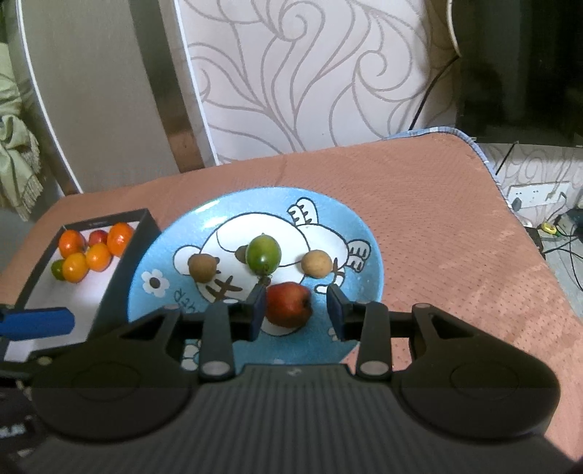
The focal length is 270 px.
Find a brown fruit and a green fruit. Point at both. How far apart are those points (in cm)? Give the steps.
Brown fruit: pixel (201, 264), depth ≈ 22.0 cm
Green fruit: pixel (264, 252), depth ≈ 21.8 cm
Gap across the image ≈ 5.6 cm
Depth gap = 22.0 − 21.8 = 0.2 cm
Total distance = √(gap across the image² + depth gap²) = √(5.6² + 0.2²) = 5.6 cm
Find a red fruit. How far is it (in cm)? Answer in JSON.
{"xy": [288, 300], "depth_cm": 17.3}
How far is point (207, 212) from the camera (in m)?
0.27
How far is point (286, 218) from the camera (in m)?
0.27
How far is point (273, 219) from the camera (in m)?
0.27
